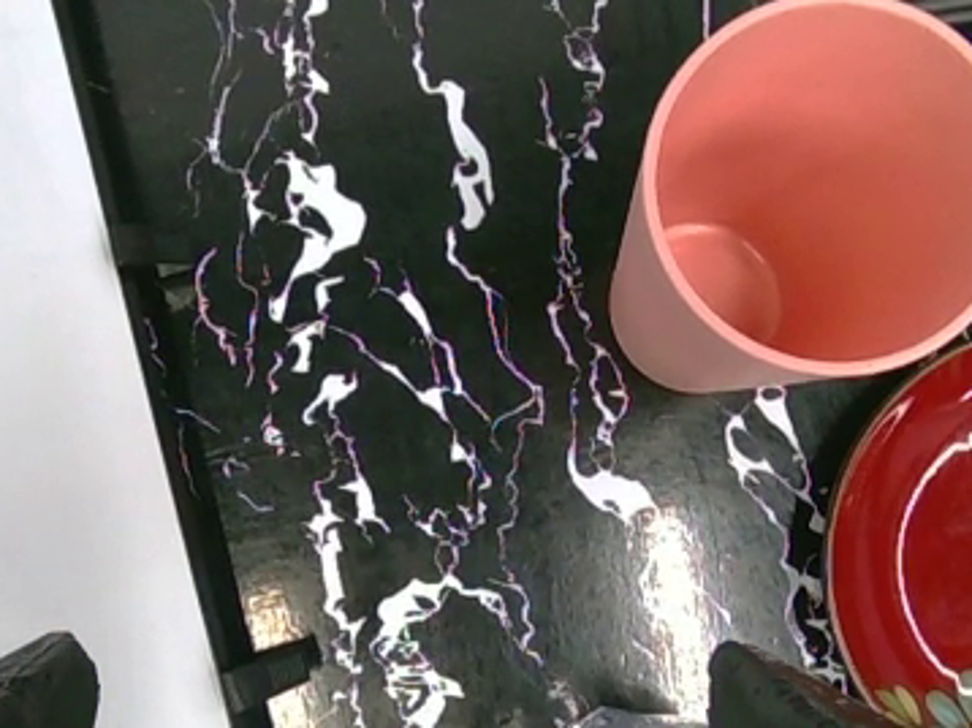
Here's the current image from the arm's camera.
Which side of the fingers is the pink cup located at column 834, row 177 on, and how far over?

right 119 millimeters

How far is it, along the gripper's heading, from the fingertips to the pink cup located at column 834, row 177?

187 millimeters

